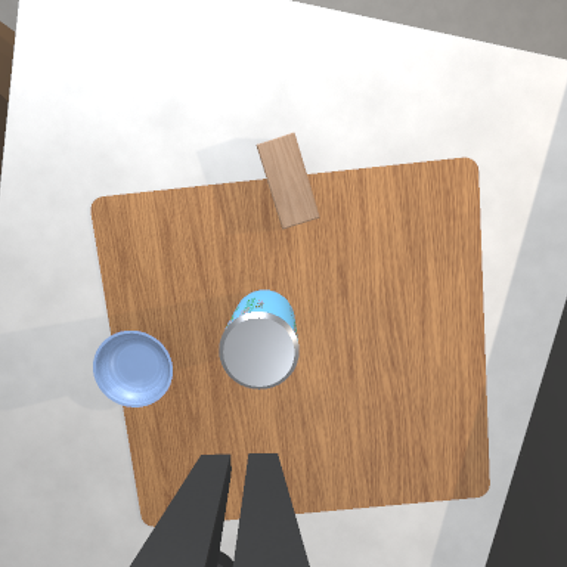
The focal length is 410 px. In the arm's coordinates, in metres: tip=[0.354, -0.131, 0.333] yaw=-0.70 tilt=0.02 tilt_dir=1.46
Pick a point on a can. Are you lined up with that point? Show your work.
Can: at (260, 341)
Spot straight below the gripper: (271, 278)
Gap right in the image ~ -0.007 m
Gap up in the image ~ -0.036 m
Image right, in the arm's axes = (cos(yaw), sin(yaw)) = (cos(-0.70), sin(-0.70)) = (0.765, -0.644)
Image up, in the arm's axes = (-sin(yaw), cos(yaw)) = (0.644, 0.765)
Move = gap right * image right + gap up * image up = -0.007 * (0.765, -0.644) + (-0.036) * (0.644, 0.765) = (-0.029, -0.023) m
New position = tip + move = (0.354, -0.131) + (-0.029, -0.023) = (0.325, -0.154) m
Distance to move = sqrt((-0.029)**2 + (-0.023)**2) = 0.037 m
Lined up (within 0.02 m)? 0.037 >= 0.02, so no
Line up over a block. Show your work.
Block: at (288, 180)
Spot straight below the gripper: (271, 278)
Gap right in the image ~ 0.019 m
Gap up in the image ~ 0.100 m
Image right, in the arm's axes = (cos(yaw), sin(yaw)) = (cos(-0.70), sin(-0.70)) = (0.765, -0.644)
Image up, in the arm's axes = (-sin(yaw), cos(yaw)) = (0.644, 0.765)
Move = gap right * image right + gap up * image up = 0.019 * (0.765, -0.644) + 0.100 * (0.644, 0.765) = (0.079, 0.064) m
New position = tip + move = (0.354, -0.131) + (0.079, 0.064) = (0.433, -0.067) m
Distance to move = sqrt(0.079**2 + 0.064**2) = 0.102 m
Lined up to begin with (within 0.02 m)? 0.102 >= 0.02, so no
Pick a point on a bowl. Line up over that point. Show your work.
Bowl: at (132, 368)
Spot straight below the gripper: (271, 278)
Gap right in the image ~ -0.158 m
Gap up in the image ~ -0.098 m
Image right, in the arm's axes = (cos(yaw), sin(yaw)) = (cos(-0.70), sin(-0.70)) = (0.765, -0.644)
Image up, in the arm's axes = (-sin(yaw), cos(yaw)) = (0.644, 0.765)
Move = gap right * image right + gap up * image up = -0.158 * (0.765, -0.644) + (-0.098) * (0.644, 0.765) = (-0.184, 0.027) m
New position = tip + move = (0.354, -0.131) + (-0.184, 0.027) = (0.170, -0.104) m
Distance to move = sqrt((-0.184)**2 + 0.027**2) = 0.186 m
Lined up to begin with (within 0.02 m)? 0.186 >= 0.02, so no
